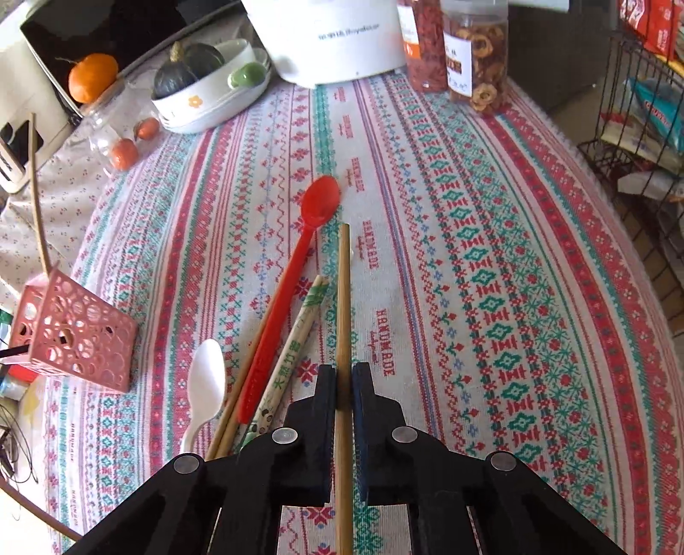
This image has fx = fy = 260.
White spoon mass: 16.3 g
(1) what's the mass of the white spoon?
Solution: 16.3 g
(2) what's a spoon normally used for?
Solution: It's used for scooping, stirring or eating food.
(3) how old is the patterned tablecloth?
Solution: Can't tell the tablecloth's age from a photo.
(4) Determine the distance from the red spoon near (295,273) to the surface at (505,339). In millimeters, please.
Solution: 140 millimetres
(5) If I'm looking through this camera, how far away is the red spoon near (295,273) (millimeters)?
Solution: 212 millimetres
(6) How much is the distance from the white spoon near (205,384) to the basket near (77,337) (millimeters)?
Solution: 112 millimetres
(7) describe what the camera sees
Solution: A black gripper holds a thin wooden stick over a table with a patterned cloth, with red and white spoons, more sticks, a pink perforated holder, and bowls and jars toward the back.
